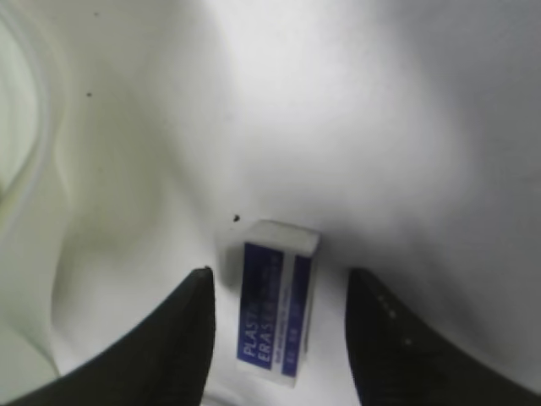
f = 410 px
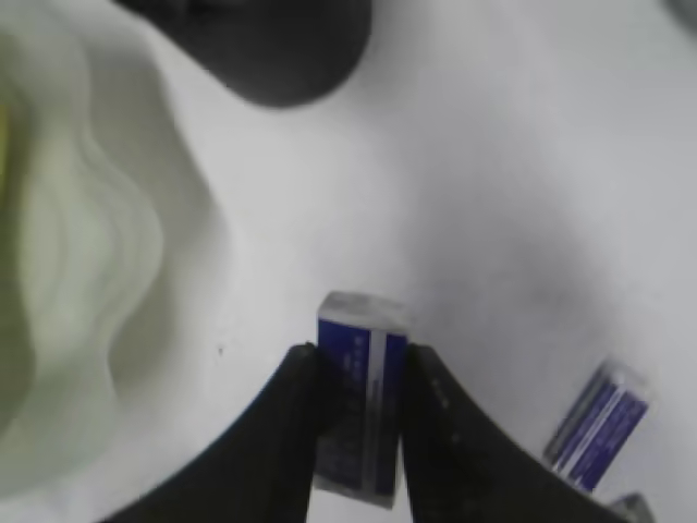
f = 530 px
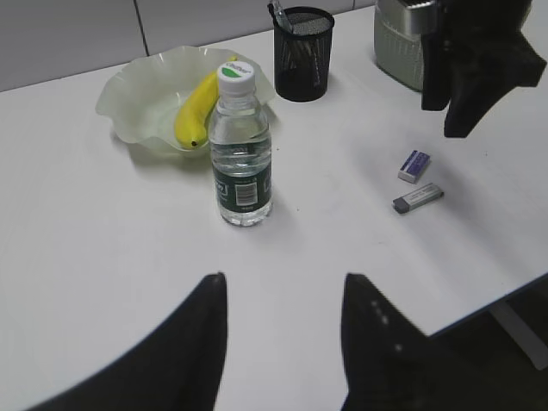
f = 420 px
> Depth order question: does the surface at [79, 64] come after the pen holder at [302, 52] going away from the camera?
Yes.
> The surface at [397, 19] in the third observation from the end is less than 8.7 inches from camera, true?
Yes.
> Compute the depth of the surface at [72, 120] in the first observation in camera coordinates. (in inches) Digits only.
5.4
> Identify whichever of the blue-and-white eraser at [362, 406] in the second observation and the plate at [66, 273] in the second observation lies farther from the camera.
plate
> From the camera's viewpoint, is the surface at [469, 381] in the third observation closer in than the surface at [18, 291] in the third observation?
Yes.
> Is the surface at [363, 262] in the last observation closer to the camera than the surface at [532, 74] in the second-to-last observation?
No.
